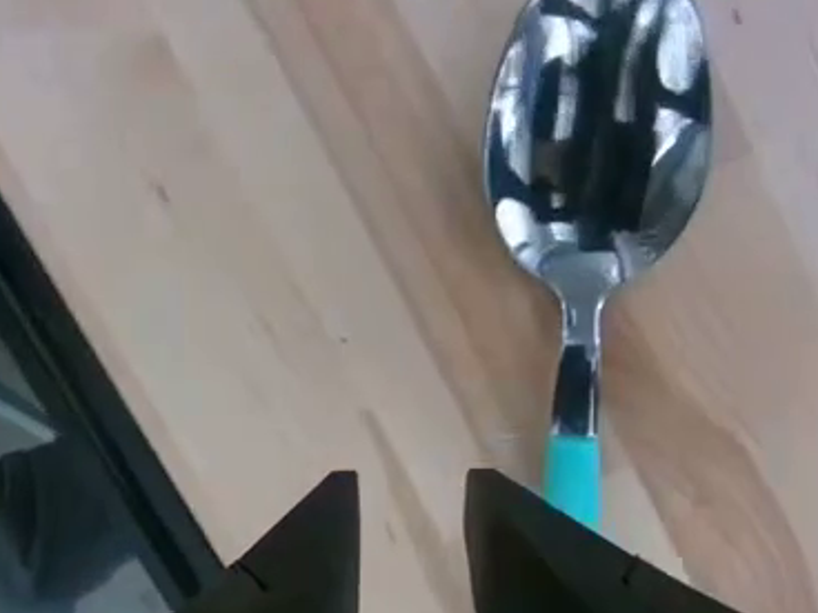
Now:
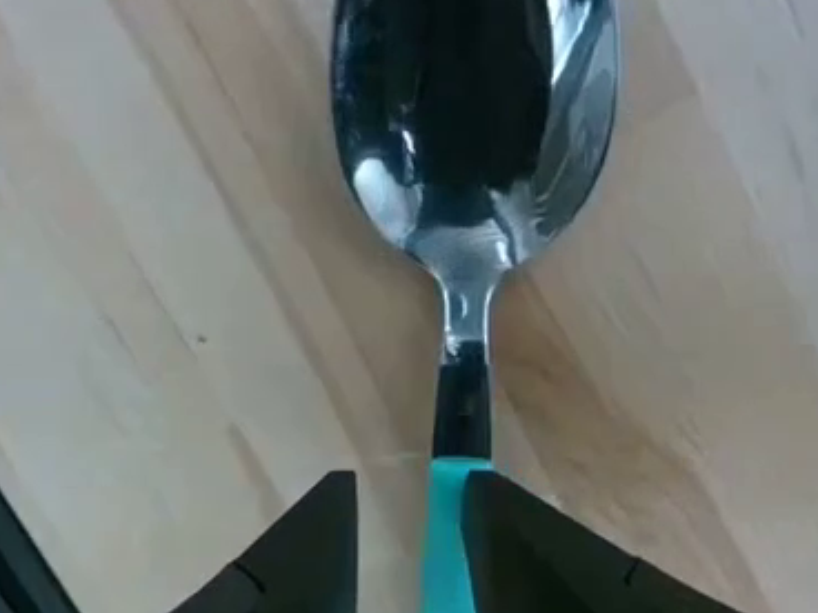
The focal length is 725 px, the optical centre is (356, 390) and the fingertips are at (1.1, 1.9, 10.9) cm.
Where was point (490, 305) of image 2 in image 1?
[600, 316]
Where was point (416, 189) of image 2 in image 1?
[549, 224]
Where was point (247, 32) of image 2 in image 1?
[397, 102]
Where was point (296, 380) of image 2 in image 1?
[422, 375]
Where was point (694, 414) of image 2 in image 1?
[747, 405]
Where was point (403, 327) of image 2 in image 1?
[517, 332]
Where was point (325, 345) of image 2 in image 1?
[448, 346]
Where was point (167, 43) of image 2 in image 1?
[331, 110]
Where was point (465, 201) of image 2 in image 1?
[587, 233]
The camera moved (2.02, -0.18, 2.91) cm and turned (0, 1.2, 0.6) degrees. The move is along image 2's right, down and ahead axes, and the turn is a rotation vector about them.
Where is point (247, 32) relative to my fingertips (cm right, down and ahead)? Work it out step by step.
Match in image 1: (397, 102)
Lens distortion: small
Corrected for the turn = (397, 102) rotated by (0, -1.2, -0.6) degrees = (379, 102)
Parallax in x = 379 - 247 = 132 px
Pixels from centre = 379 - 356 = 23 px
Depth = (focal length * move right - pixels from centre * move ahead) / parallax = (725 * 2.02 - 23 * 2.91) / 132 = (1464.5 - 66.93) / 132 = 1397.57 / 132 = 10.6 cm
Right of the camera = (x - centre x) * depth / focal length = (247 - 356) * 10.6 / 725 = -1.6 cm
Down from the camera = (y - centre y) * depth / focal length = (32 - 390) * 10.6 / 725 = -5.2 cm
From the fingertips = (right, down, depth) - fingertips = (-1.6, -5.2, 10.6) - (1.1, 1.9, 10.9) = (-2.7, -7.1, -0.3) cm
Between the fingers? no
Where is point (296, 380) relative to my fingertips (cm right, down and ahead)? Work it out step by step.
Match in image 1: (422, 375)
Lens distortion: small
Corrected for the turn = (422, 375) rotated by (0, -1.2, -0.6) degrees = (407, 374)
Parallax in x = 407 - 296 = 111 px
Pixels from centre = 407 - 356 = 51 px
Depth = (focal length * move right - pixels from centre * move ahead) / parallax = (725 * 2.02 - 51 * 2.91) / 111 = (1464.5 - 148.41) / 111 = 1316.09 / 111 = 11.9 cm
Right of the camera = (x - centre x) * depth / focal length = (296 - 356) * 11.9 / 725 = -1.0 cm
Down from the camera = (y - centre y) * depth / focal length = (380 - 390) * 11.9 / 725 = -0.2 cm
From the fingertips = (right, down, depth) - fingertips = (-1.0, -0.2, 11.9) - (1.1, 1.9, 10.9) = (-2.1, -2.1, 1.0) cm
Between the fingers? no
